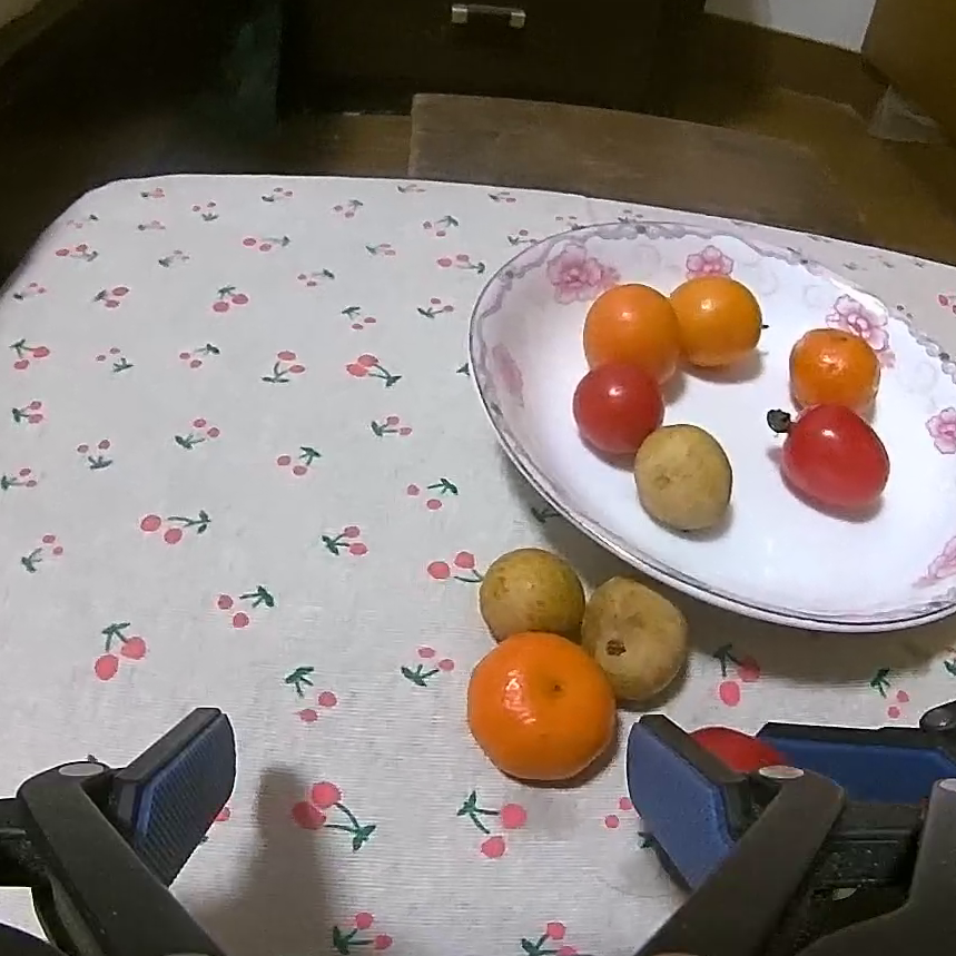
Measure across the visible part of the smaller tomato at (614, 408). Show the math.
Real size: about 2.7 cm
Edge pixels: (584, 438), (649, 374)
Size in the image = sqrt((649 - 584)^2 + (438 - 374)^2) = 91 px
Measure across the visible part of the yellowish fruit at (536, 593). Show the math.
Real size: about 2.5 cm
Edge pixels: (478, 594), (583, 593)
Size in the image = sqrt((583 - 478)^2 + (594 - 593)^2) = 105 px
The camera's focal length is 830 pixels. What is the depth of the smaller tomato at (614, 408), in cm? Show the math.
Depth = focal length * real size / size in the image = 830 * 2.7 / 91 = 24.6 cm
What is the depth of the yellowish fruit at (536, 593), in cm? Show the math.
Depth = focal length * real size / size in the image = 830 * 2.5 / 105 = 19.8 cm
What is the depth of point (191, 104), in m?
0.648
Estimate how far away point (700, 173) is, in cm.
43.3
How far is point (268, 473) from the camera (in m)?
0.241
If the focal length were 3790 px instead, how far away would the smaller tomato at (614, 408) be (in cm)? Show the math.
Depth = focal length * real size / size in the image = 3790 * 2.7 / 91 = 112.5 cm
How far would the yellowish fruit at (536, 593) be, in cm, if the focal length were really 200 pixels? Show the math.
Depth = focal length * real size / size in the image = 200 * 2.5 / 105 = 4.8 cm
